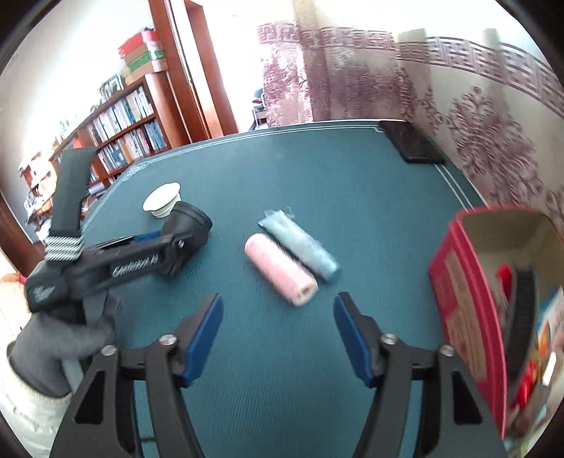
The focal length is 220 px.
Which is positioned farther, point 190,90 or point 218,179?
point 190,90

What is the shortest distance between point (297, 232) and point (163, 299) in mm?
153

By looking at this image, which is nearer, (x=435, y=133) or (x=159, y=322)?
(x=159, y=322)

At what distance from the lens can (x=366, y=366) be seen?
65 millimetres

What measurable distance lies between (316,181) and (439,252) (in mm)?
177

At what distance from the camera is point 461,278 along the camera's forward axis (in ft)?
0.34

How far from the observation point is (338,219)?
0.22 m

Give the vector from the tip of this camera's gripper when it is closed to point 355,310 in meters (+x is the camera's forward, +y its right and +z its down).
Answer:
(-0.034, 0.036, -0.003)

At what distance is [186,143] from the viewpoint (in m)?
1.27

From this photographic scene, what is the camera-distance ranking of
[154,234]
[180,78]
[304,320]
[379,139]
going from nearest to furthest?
[304,320]
[154,234]
[379,139]
[180,78]

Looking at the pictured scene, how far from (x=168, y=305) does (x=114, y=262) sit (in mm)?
95

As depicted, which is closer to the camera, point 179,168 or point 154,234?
point 154,234

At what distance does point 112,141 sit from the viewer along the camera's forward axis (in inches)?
43.80

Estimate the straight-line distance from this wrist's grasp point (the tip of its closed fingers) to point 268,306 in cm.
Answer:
4.6

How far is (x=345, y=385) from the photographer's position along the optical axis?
0.383 feet

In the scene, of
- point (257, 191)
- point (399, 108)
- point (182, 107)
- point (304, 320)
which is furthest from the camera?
point (182, 107)

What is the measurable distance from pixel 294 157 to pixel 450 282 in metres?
0.28

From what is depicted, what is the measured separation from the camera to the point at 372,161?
0.28 m

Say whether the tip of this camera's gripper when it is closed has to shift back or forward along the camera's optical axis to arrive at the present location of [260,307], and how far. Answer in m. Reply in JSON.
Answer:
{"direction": "forward", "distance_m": 0.043}

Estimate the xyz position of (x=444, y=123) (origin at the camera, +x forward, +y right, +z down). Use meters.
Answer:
(0.237, 0.274, -0.192)

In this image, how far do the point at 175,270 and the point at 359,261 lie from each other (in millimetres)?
174

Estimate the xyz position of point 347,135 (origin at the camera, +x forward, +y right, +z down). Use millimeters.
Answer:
(351, 128, -194)

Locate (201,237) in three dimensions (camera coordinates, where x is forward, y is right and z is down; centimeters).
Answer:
(21.1, -7.8, -0.3)

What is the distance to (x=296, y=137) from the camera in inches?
14.93

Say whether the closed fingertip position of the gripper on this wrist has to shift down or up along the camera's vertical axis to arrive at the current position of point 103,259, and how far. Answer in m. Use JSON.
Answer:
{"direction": "up", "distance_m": 0.025}

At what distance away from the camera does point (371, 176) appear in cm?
25.8

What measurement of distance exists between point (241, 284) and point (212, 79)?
240.8 cm
